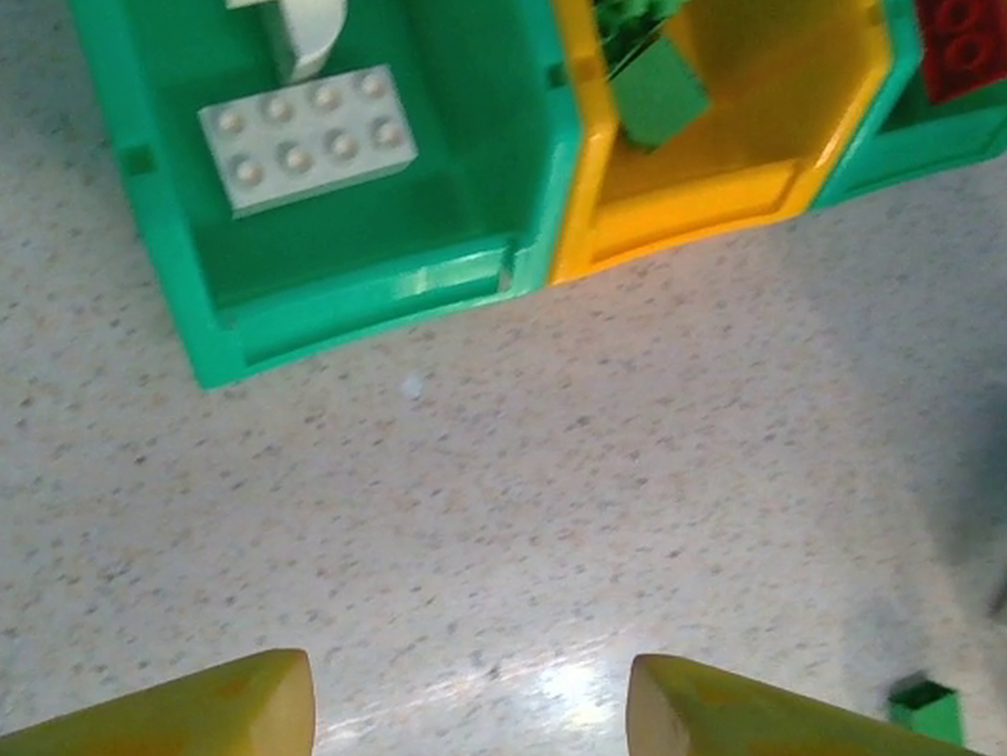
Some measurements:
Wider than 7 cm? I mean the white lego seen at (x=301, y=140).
no
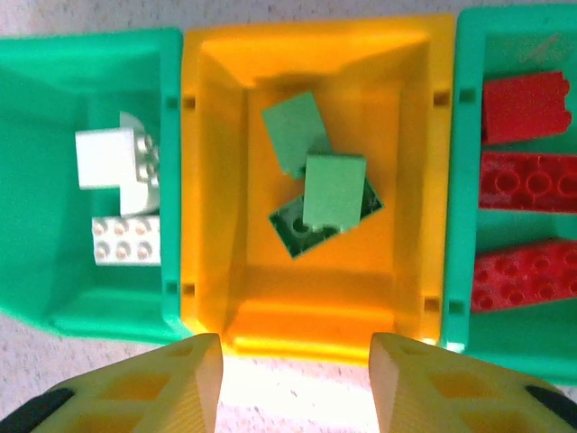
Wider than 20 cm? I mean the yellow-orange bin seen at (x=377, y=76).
no
